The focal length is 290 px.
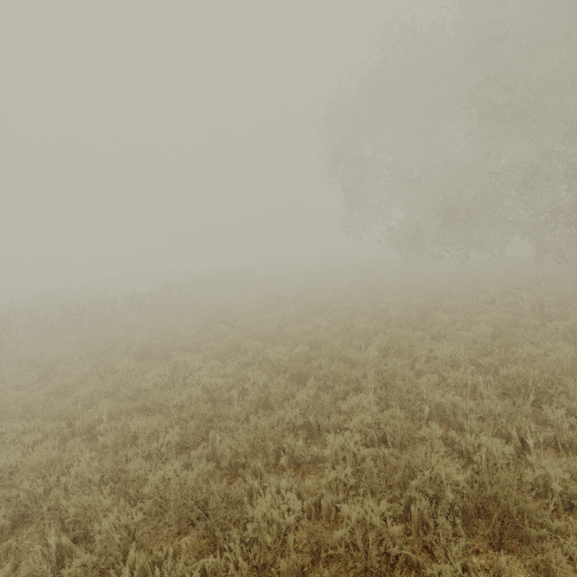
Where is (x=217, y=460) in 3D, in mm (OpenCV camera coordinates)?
(-1167, 2832, 4758)

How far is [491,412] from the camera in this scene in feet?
15.5

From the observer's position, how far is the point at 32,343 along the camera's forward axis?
12.1 metres

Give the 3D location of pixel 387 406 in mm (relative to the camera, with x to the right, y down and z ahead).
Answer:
(2002, 2386, 5852)

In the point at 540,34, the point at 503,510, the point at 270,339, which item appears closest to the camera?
the point at 503,510

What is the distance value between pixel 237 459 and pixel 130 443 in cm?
236

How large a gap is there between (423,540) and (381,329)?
689cm

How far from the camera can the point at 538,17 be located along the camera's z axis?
14344 millimetres

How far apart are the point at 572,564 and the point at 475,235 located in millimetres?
16243

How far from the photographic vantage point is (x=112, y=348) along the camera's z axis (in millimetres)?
10906

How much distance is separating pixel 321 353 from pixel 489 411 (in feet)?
13.3

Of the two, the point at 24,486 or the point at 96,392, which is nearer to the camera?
the point at 24,486

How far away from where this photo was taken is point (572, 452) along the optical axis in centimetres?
420

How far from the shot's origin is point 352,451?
444 cm

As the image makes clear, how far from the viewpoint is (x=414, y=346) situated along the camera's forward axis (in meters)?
7.43

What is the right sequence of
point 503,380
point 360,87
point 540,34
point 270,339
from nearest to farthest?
1. point 503,380
2. point 270,339
3. point 540,34
4. point 360,87

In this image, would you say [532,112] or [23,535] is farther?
[532,112]

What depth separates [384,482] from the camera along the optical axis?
3580 mm

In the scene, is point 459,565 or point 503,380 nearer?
point 459,565

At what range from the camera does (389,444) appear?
465 centimetres

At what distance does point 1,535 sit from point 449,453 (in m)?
6.29
